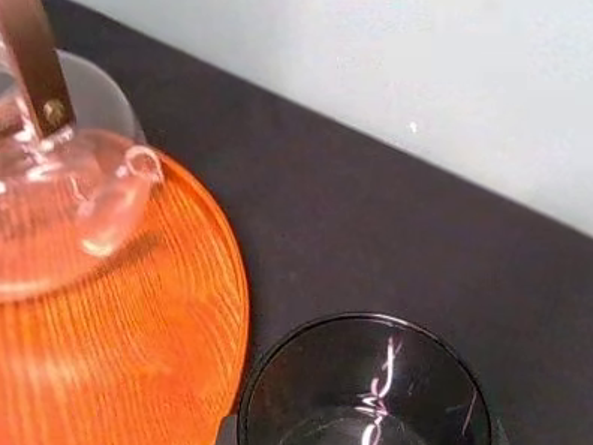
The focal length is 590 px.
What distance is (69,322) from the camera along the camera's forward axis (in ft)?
0.96

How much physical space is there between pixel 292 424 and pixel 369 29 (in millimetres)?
266

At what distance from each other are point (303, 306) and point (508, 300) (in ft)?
0.36

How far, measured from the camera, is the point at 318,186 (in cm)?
37.3

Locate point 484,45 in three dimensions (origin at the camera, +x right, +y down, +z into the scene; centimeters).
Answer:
(10.6, -9.9, 32.9)

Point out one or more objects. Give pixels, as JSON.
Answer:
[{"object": "glass", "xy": [364, 430]}]

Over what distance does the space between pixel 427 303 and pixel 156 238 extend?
152mm

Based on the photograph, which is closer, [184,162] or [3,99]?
[3,99]

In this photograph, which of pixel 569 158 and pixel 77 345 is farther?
pixel 569 158

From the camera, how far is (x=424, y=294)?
0.31 m

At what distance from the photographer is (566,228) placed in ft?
1.13

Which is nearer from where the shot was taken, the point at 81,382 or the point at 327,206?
the point at 81,382

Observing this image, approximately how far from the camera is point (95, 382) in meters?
0.27

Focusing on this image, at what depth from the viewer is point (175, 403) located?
26.0 centimetres

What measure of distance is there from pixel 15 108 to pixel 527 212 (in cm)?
28.1

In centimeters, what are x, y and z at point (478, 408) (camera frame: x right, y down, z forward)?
(5.3, 5.4, 16.5)

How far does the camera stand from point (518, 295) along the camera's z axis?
12.09 inches

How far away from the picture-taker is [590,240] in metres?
0.34
